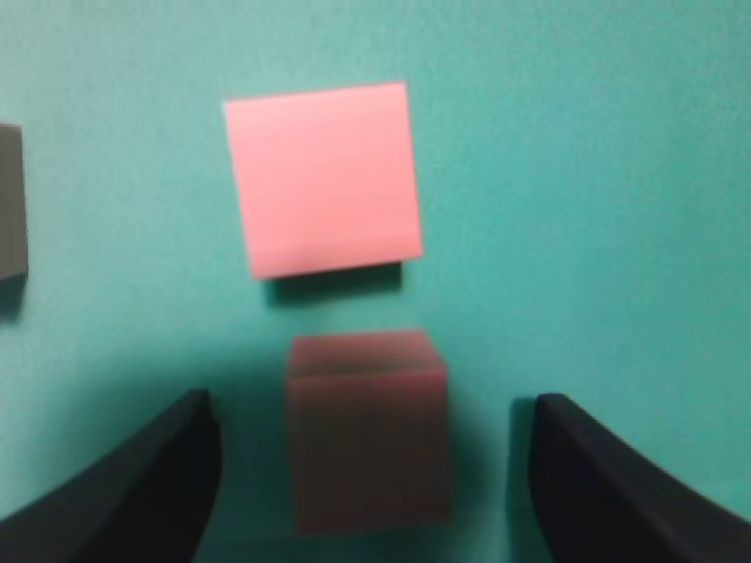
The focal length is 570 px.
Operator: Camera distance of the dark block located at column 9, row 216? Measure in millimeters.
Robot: 114 millimeters
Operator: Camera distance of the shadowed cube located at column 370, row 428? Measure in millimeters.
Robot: 103 millimeters
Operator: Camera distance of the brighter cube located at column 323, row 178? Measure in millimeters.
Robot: 96 millimeters
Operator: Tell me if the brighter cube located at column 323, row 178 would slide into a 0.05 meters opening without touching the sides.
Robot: yes
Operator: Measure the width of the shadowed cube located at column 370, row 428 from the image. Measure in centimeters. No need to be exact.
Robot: 3 centimeters
